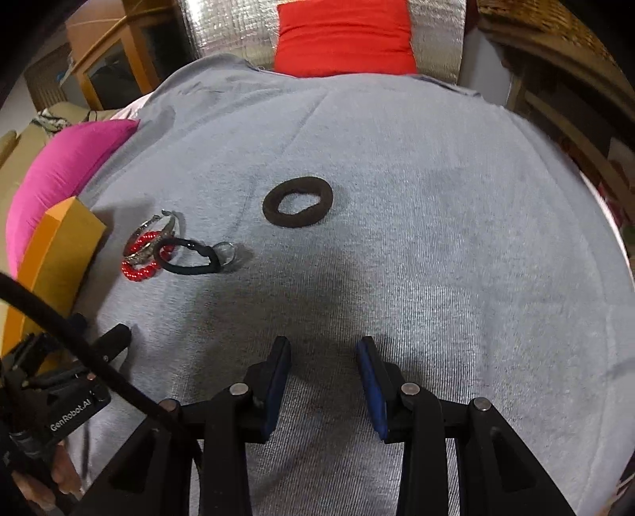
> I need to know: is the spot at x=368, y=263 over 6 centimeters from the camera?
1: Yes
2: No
1
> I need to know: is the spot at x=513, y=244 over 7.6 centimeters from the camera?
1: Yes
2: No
1
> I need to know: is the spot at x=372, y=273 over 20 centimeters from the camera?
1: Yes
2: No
2
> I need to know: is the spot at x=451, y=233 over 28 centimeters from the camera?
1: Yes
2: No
2
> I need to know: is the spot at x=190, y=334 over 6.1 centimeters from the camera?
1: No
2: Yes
2
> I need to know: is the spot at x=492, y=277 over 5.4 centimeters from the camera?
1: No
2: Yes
2
